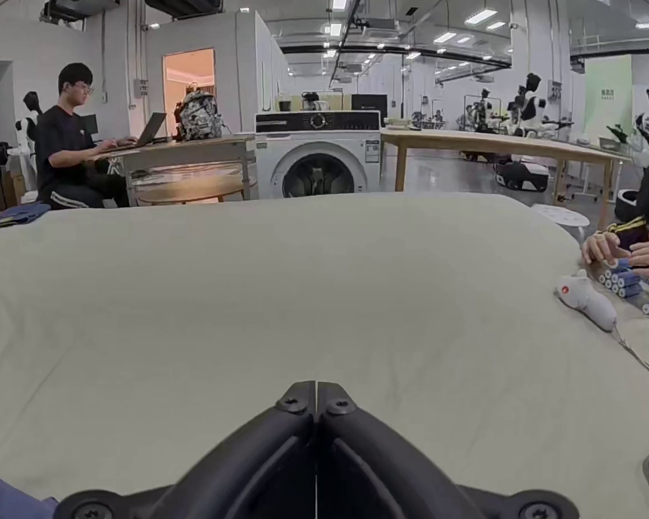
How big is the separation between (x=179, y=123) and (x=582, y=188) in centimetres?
488.4

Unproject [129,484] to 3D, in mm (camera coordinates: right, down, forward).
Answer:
(-161, 192, 195)

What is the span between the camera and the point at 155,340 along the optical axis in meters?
0.371

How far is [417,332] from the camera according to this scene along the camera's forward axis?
39.2 cm

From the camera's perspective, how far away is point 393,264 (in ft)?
1.864

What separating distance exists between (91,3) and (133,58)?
1451 mm

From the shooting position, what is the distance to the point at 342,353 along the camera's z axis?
0.362m

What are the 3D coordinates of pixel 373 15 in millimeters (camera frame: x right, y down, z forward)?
(1361, -6479, 6940)

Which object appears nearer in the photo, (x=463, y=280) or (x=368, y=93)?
(x=463, y=280)

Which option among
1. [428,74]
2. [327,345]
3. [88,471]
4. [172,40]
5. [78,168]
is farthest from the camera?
[428,74]

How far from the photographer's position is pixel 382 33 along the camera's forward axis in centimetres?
699.0

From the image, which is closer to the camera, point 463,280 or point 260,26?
point 463,280

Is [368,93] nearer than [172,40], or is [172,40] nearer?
[172,40]

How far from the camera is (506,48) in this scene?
6376 mm

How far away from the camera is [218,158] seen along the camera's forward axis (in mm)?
1590

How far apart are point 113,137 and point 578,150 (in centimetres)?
675.4

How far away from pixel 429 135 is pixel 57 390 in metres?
1.599

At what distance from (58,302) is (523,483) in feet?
2.193

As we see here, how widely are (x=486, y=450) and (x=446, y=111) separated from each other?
27.787 ft

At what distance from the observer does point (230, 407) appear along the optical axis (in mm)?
288

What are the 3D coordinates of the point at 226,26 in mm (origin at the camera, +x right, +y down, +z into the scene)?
(-1878, -4505, 4990)

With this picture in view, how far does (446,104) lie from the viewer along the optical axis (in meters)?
7.132

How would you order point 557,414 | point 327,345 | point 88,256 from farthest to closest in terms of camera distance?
point 88,256 → point 327,345 → point 557,414
